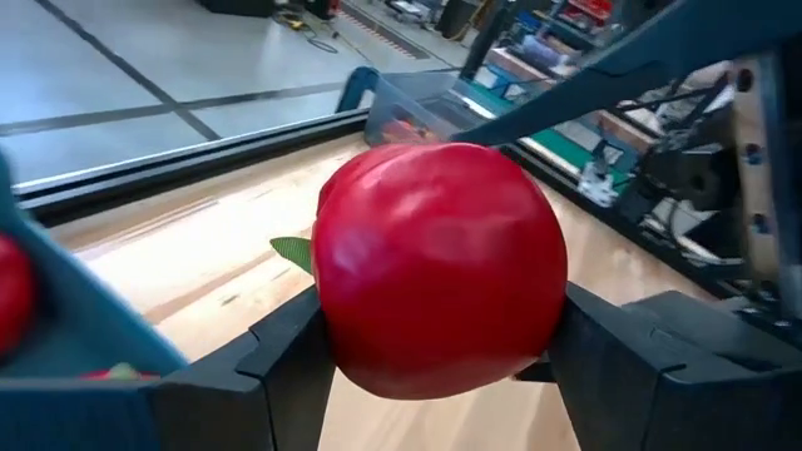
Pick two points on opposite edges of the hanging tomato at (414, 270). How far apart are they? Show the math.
Physical size ≈ 5.4 cm
Opposite edges: (319, 294), (562, 234)
Apparent size = √((562 - 319)² + (294 - 234)²) = 250 px
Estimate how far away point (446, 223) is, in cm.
7.9
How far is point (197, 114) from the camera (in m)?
1.97
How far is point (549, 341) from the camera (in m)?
0.09
